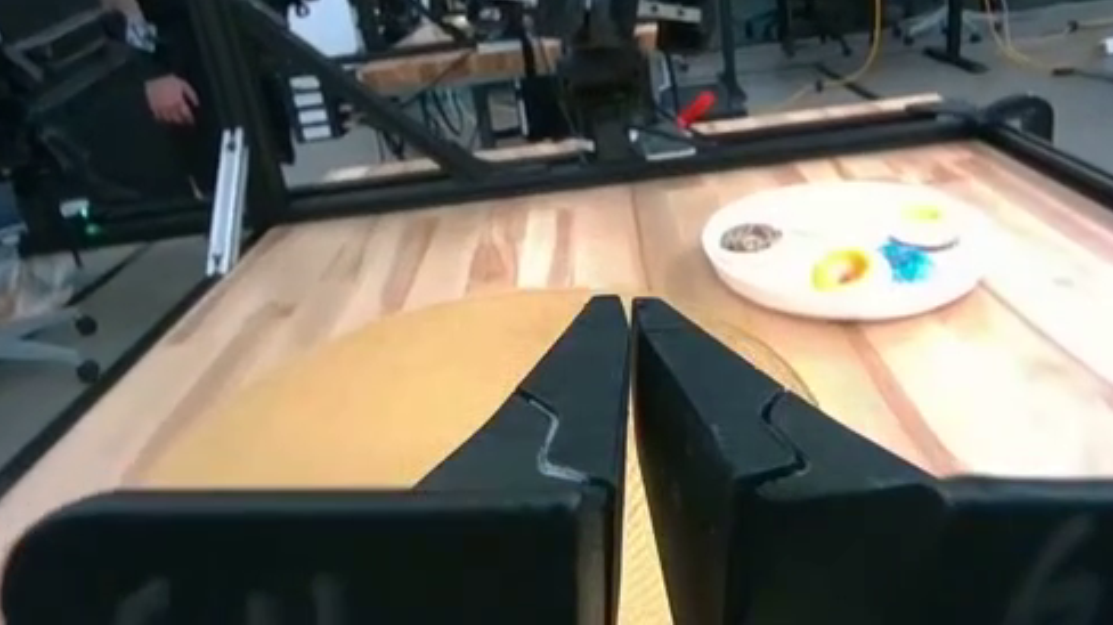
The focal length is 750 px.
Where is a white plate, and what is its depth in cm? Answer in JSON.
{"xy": [854, 215], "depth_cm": 56.6}
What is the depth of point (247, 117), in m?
0.732
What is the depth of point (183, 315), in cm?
59.5
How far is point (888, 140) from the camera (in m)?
0.745
